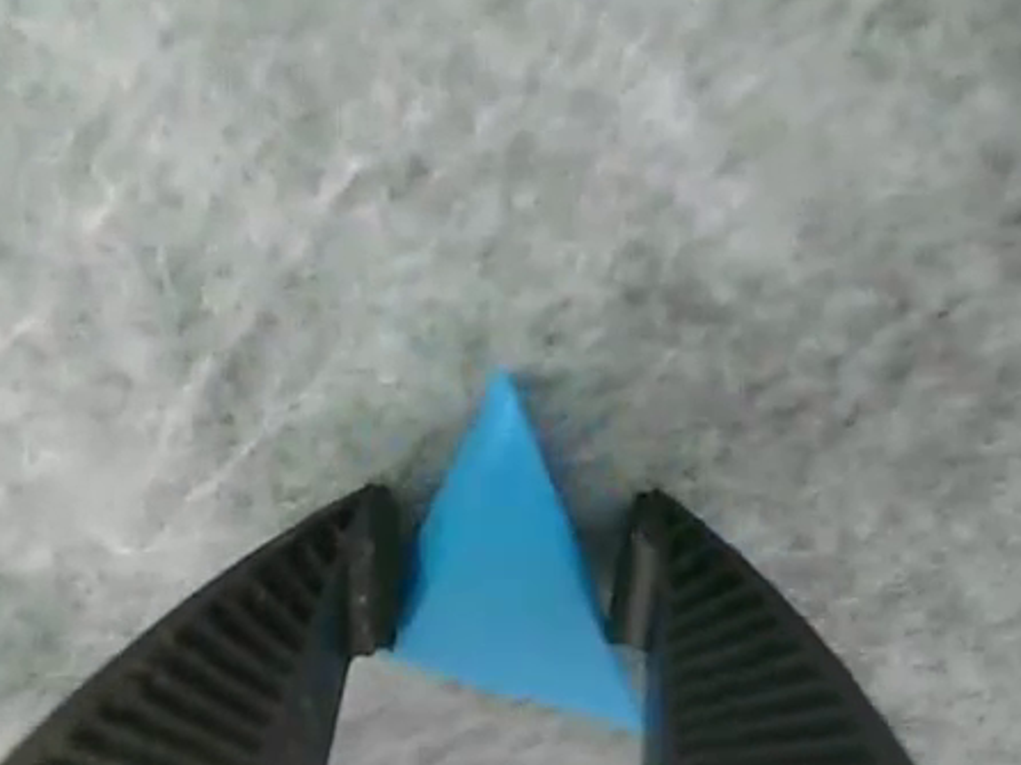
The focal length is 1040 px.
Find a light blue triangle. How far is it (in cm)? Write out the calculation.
Location: (507, 587)
Endpoints: (401, 619), (580, 548)
Size in the image = √((580 - 401)² + (619 - 548)²) = 193 px
Actual size ≈ 2.2 cm
Depth = focal length · actual size / size in the image = 1040 · 2.2 / 193 = 11.9 cm
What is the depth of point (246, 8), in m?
0.102
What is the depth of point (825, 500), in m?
0.128
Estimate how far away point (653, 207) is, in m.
0.112
